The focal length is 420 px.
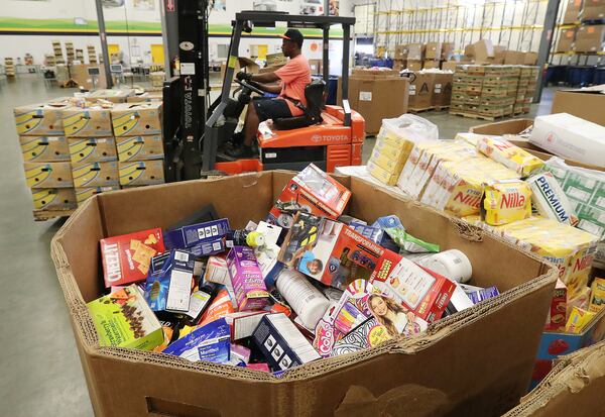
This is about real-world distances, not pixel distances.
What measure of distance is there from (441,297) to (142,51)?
65.4 feet

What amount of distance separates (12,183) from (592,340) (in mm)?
6272

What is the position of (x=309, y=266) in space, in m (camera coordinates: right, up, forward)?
(0.02, -0.21, 1.52)

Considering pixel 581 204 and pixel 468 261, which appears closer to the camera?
pixel 468 261

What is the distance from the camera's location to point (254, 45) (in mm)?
19109

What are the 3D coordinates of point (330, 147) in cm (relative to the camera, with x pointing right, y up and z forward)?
(28, 61, 424)

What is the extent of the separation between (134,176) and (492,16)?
18.3 metres

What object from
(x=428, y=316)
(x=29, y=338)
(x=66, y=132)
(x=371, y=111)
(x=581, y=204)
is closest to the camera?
(x=428, y=316)

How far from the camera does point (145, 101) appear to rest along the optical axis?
520 centimetres

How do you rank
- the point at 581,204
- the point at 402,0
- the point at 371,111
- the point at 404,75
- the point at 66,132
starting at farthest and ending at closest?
the point at 402,0 > the point at 404,75 > the point at 371,111 > the point at 66,132 > the point at 581,204

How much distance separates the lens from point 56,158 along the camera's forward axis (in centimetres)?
406

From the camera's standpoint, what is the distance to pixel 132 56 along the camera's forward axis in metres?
18.1

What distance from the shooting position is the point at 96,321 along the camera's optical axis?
1.24 meters

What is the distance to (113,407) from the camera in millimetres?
835

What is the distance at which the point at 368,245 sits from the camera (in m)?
1.49

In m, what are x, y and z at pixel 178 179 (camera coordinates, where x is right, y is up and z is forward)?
(-1.30, 0.31, 4.40)

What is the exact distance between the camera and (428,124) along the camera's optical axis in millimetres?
2762

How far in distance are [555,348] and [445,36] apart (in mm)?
20694

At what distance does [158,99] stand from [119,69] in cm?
1024

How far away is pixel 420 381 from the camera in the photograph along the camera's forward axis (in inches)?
36.4

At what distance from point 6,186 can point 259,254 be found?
5107mm

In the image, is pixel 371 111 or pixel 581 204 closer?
pixel 581 204

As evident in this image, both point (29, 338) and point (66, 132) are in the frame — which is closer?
point (29, 338)
